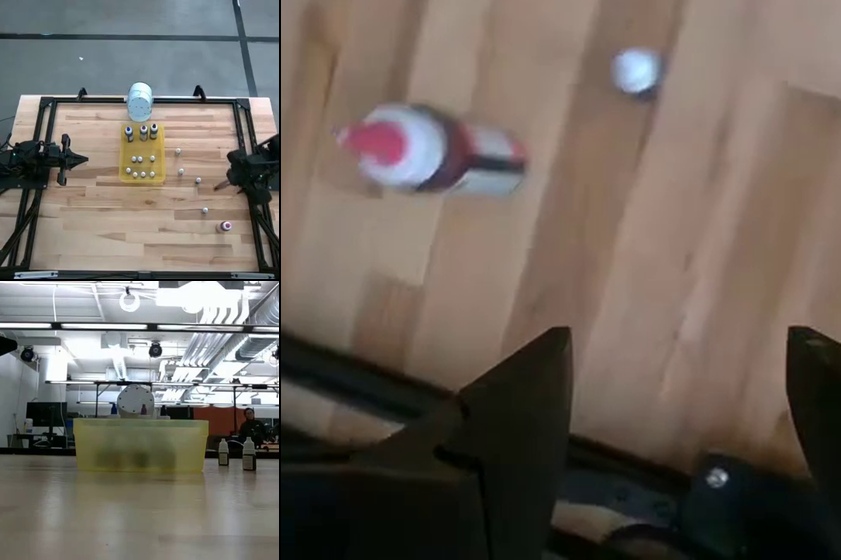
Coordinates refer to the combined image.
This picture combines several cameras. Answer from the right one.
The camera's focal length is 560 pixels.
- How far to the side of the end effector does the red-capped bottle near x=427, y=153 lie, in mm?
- 85 mm left.
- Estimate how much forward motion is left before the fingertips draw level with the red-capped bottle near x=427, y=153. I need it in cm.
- Approximately 11 cm.
